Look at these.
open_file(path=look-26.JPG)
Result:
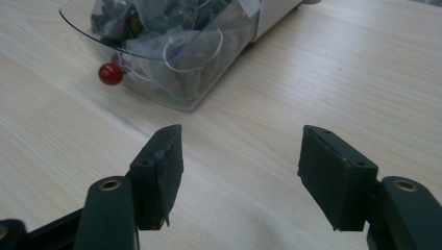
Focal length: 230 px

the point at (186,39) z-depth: 15.4 cm
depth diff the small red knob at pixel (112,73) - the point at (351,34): -10.4 cm
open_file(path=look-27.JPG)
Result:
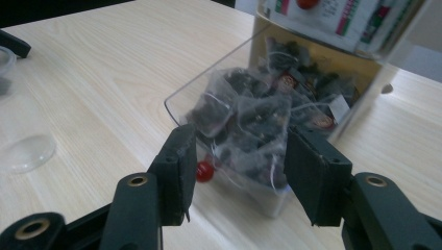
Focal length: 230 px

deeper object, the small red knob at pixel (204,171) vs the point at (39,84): the point at (39,84)
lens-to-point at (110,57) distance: 35.3 cm
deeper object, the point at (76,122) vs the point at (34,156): the point at (76,122)
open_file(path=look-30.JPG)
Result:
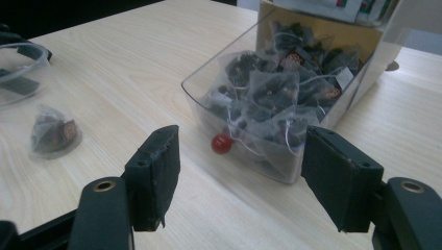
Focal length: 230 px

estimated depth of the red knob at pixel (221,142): 18.7 cm
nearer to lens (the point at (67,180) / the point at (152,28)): the point at (67,180)
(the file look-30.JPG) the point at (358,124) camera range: 24.8 cm
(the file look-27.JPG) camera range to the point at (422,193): 20.9 cm
